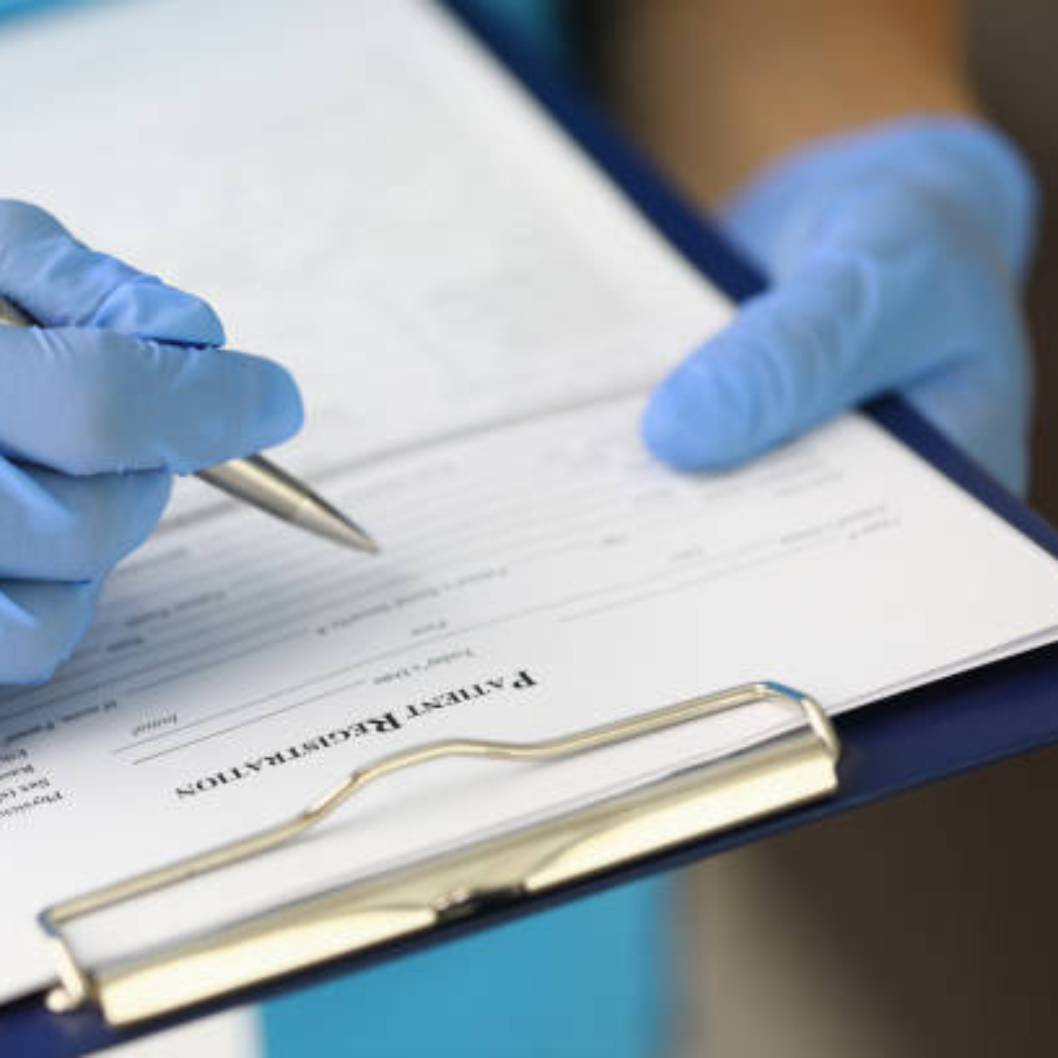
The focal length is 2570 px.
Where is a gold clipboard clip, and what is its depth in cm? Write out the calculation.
Pixel: (452, 869)
Endpoints: (47, 1002), (833, 737)
Size in the image = √((833 - 47)² + (1002 - 737)²) = 829 px
Physical size ≈ 11.6 cm
Depth = focal length · physical size / size in the image = 2570 · 11.6 / 829 = 36.0 cm
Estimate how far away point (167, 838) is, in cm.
37.1
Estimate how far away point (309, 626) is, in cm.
40.7
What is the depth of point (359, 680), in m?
0.396
